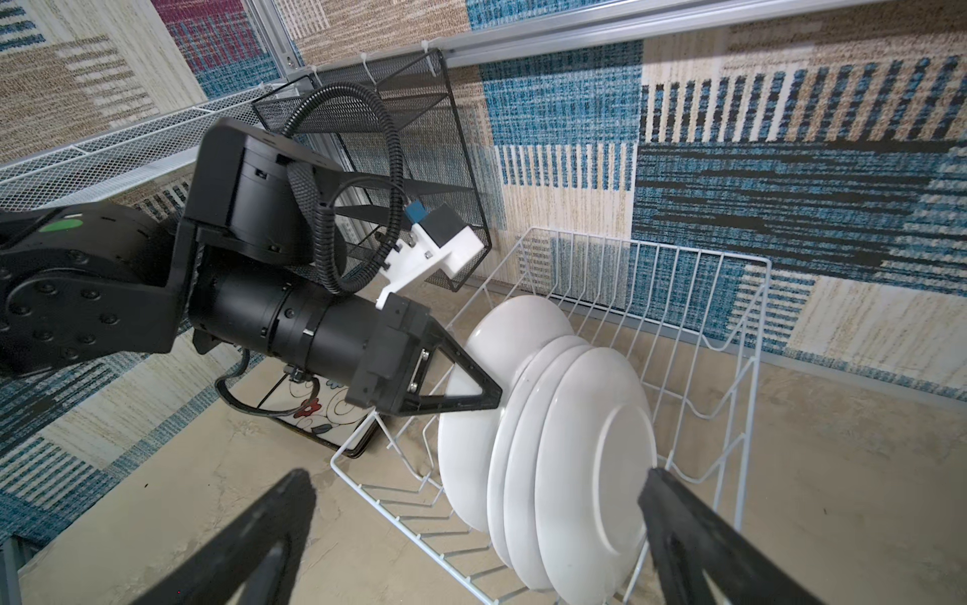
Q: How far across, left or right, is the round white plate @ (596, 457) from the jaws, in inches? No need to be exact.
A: My estimate is 4 inches right.
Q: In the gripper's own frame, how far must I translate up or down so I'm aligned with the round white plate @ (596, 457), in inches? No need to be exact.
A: Shift 5 inches down.
